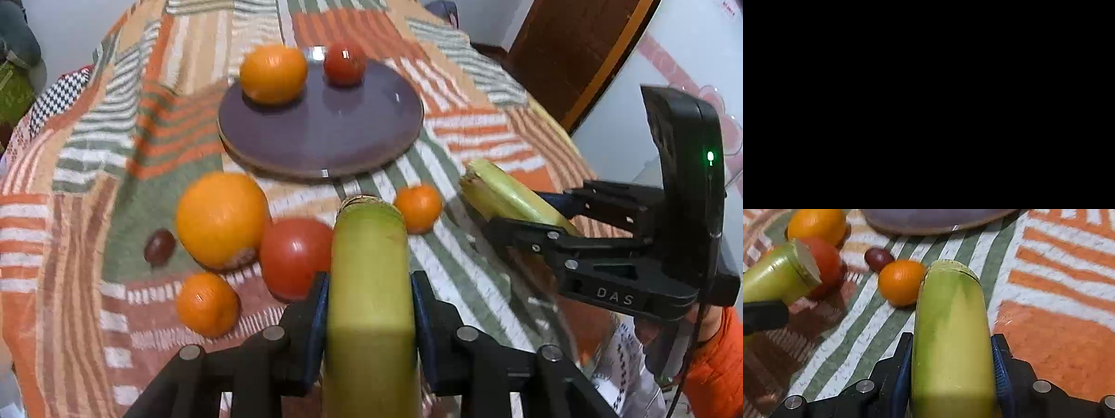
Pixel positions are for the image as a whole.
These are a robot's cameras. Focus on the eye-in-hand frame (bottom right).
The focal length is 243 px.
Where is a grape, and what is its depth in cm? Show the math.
Position in the image: (878, 260)
Edge pixels: (867, 265), (887, 250)
Span in the image = √((887 - 867)² + (265 - 250)²) = 25 px
Physical span ≈ 1.9 cm
Distance = focal length × physical span / span in the image = 243 × 1.9 / 25 = 18.5 cm
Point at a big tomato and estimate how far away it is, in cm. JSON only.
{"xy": [828, 262], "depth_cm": 16.7}
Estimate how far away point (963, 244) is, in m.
0.183
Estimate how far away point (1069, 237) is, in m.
0.174
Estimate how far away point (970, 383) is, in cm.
8.4
